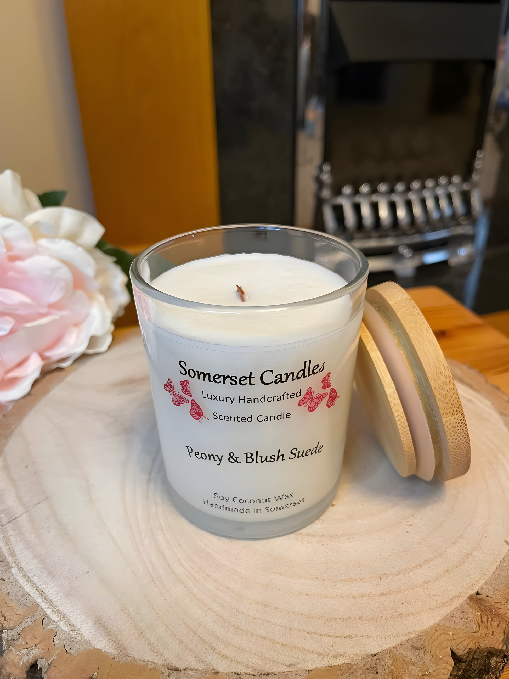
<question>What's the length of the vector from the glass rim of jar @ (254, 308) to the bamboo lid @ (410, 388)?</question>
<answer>7.8 centimeters</answer>
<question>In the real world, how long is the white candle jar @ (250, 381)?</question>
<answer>10.7 centimeters</answer>
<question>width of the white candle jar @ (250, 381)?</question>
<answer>6.8 centimeters</answer>
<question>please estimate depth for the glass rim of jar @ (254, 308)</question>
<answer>22.4 centimeters</answer>
